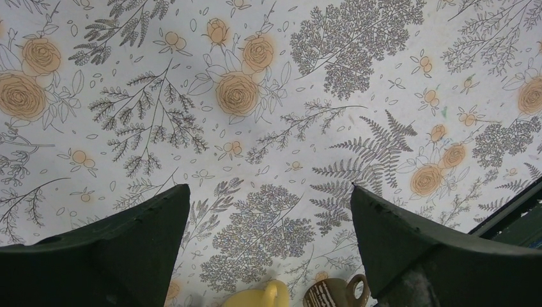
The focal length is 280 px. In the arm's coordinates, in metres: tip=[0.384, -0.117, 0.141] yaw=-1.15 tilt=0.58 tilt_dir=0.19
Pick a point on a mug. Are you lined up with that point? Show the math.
Mug: pixel (330, 292)
Going straight down, the gripper lands at: (251, 136)
Gap right in the picture ≈ 0.089 m
Gap up in the picture ≈ -0.192 m
Picture right, in the arm's axes = (cos(yaw), sin(yaw)) = (cos(-1.15), sin(-1.15)) = (0.408, -0.913)
Picture up, in the arm's axes = (-sin(yaw), cos(yaw)) = (0.913, 0.408)
Move = gap right · picture right + gap up · picture up = 0.089 · (0.408, -0.913) + (-0.192) · (0.913, 0.408) = (-0.139, -0.160) m
Target = tip + move = (0.384, -0.117) + (-0.139, -0.160) = (0.245, -0.277) m
Length of the move = √((-0.139)² + (-0.160)²) = 0.212 m
Lined up (within 0.02 m)? 0.212 ≥ 0.02, so no
